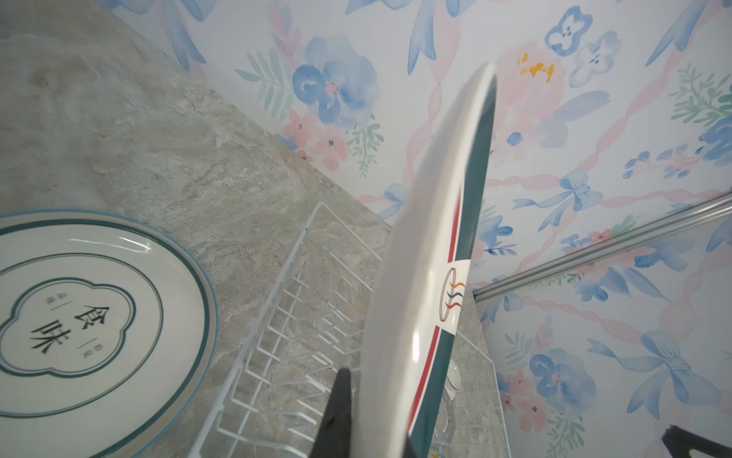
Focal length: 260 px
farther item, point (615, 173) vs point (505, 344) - Point (505, 344).
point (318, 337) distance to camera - 15.0 inches.
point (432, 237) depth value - 2.8 inches.
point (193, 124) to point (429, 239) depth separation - 12.4 inches.
